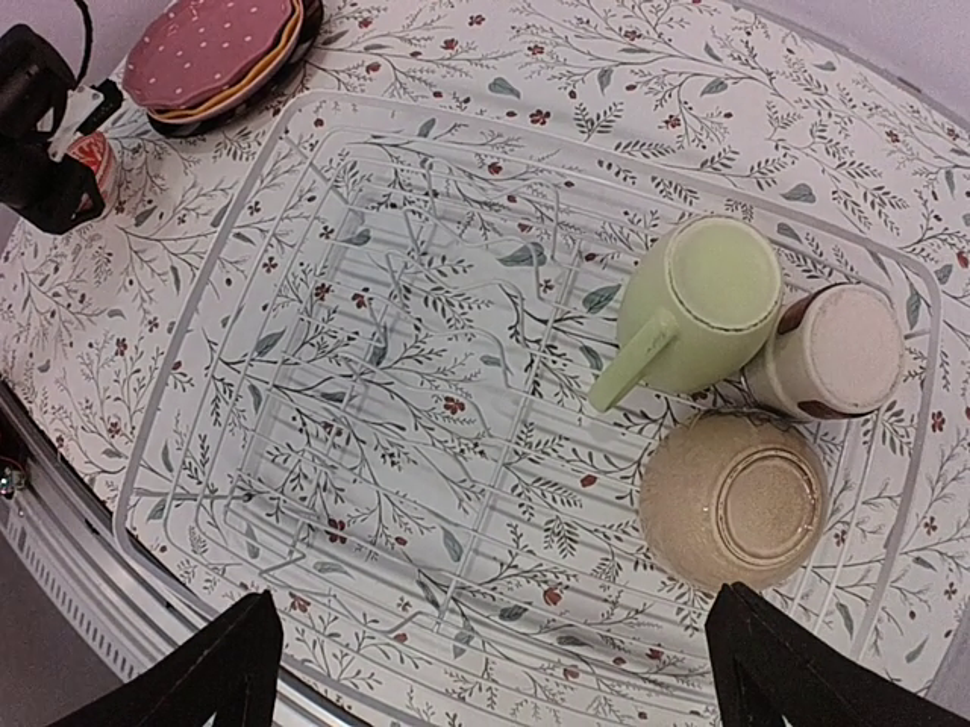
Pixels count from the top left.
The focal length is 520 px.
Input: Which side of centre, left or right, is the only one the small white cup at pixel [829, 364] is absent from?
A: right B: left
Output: B
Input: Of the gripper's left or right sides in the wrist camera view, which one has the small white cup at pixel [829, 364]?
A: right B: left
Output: A
